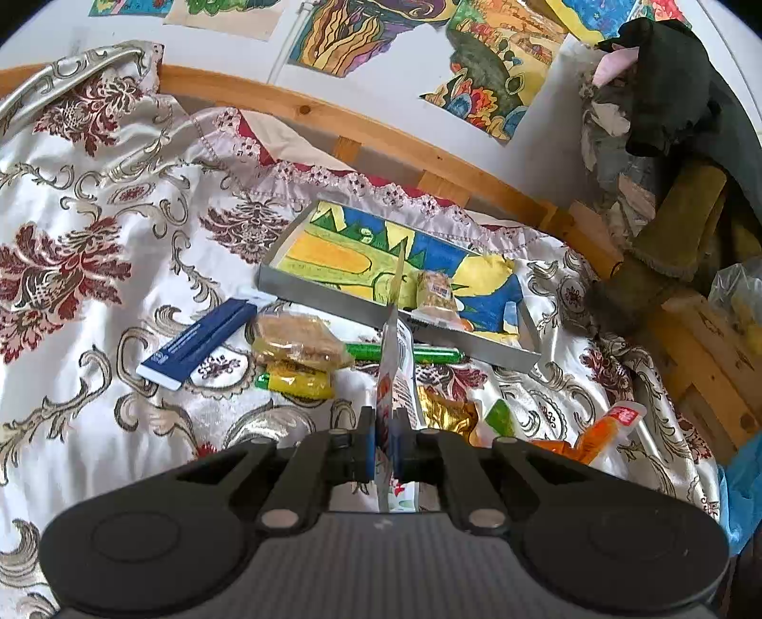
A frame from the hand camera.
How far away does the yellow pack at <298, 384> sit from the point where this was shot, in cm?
about 26.2 centimeters
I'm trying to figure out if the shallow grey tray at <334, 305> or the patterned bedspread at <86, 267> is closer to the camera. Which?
the patterned bedspread
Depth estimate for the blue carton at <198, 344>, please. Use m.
about 0.267 meters
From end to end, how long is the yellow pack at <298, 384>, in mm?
about 53 millimeters
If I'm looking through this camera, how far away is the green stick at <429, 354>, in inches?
about 14.7 inches
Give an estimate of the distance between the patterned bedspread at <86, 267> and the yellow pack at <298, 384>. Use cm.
about 22.2 centimeters
